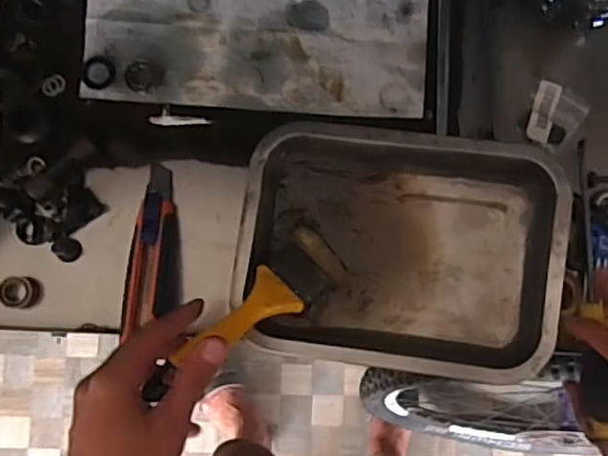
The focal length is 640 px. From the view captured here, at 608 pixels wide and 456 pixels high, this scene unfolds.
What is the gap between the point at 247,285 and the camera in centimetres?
52.9

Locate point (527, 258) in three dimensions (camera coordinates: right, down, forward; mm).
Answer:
(187, 25, 512)

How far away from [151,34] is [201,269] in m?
0.21

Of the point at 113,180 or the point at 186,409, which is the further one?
the point at 113,180

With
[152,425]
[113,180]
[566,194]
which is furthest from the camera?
[113,180]

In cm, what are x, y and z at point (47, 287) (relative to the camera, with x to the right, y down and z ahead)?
(-22.0, 5.4, 58.7)

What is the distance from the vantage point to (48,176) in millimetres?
575

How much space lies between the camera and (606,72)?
56.9 cm

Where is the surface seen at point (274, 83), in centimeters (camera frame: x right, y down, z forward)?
(-2.3, -12.6, 57.5)

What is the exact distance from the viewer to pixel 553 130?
1.789ft

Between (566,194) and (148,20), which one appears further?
(148,20)

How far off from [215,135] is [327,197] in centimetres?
11.3

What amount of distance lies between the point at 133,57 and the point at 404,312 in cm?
32.4

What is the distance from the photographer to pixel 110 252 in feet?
1.91

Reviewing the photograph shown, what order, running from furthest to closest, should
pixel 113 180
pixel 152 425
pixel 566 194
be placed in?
1. pixel 113 180
2. pixel 566 194
3. pixel 152 425

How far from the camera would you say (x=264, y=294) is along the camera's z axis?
50.4 cm

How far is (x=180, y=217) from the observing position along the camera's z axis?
1.907 ft

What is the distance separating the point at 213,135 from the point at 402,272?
0.668ft

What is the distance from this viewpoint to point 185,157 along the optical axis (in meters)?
0.58

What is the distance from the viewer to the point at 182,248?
0.58 metres

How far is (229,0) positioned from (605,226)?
38.0 cm

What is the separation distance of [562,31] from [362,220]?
0.842 feet
